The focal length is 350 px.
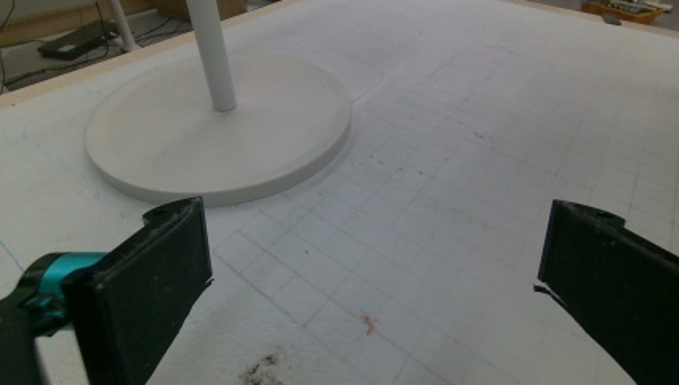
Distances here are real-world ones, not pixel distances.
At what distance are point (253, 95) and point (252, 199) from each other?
4.69 inches

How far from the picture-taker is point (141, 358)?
0.066 meters

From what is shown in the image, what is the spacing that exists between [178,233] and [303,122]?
0.207 meters

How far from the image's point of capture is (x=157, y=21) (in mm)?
1954

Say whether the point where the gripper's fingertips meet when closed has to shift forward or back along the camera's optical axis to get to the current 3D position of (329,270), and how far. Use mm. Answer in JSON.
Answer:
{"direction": "forward", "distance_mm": 79}

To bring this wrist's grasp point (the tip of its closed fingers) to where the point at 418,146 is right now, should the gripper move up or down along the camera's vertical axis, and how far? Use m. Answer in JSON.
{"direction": "up", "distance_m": 0.044}

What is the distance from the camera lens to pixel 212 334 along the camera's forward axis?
16.4 centimetres

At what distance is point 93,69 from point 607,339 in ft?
1.481

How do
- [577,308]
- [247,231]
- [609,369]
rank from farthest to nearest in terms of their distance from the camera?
[247,231]
[609,369]
[577,308]

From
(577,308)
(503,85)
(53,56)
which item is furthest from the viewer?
(53,56)

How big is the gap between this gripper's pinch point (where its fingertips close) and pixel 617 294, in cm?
6.6

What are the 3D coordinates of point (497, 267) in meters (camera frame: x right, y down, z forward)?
(0.090, 0.042, 0.197)

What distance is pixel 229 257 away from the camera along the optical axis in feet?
0.642

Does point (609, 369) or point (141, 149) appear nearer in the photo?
point (609, 369)

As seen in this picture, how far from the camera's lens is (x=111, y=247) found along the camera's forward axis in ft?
0.648

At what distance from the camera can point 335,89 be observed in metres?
0.319

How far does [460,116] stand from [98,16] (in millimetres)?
2189

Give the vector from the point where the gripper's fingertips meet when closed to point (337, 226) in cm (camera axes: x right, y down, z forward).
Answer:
(-1.1, 1.4, 10.2)

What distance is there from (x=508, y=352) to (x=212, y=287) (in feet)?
0.491

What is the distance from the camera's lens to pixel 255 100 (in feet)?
0.978

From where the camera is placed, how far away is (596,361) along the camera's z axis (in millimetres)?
161

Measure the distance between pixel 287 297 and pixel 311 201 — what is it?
0.071 meters

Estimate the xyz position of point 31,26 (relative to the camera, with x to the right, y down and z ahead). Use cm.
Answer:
(-151.5, -81.6, 169.9)

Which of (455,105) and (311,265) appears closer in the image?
(311,265)

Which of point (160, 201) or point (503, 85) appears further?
point (503, 85)

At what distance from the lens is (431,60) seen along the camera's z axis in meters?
0.413

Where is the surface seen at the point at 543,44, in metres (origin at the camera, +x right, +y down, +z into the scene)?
(0.272, -0.198, 0.460)
